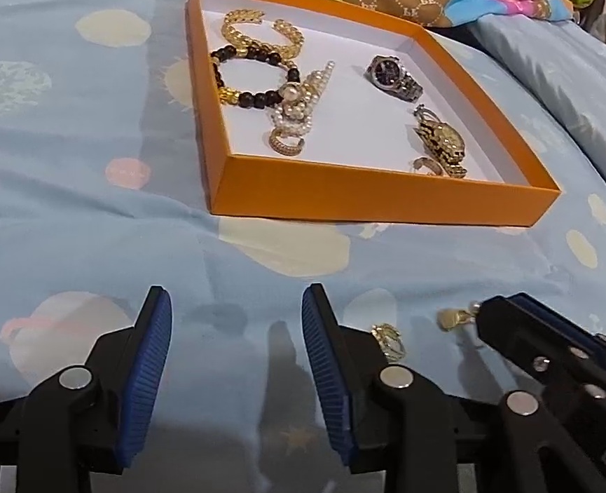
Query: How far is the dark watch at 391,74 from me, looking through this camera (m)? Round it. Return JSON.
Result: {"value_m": 0.29}
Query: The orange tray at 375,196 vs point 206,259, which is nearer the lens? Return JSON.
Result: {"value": "point 206,259"}
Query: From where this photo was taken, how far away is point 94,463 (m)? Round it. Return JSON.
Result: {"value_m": 0.07}
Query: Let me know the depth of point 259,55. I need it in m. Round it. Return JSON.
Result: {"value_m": 0.26}
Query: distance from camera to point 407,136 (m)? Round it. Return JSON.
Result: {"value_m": 0.27}
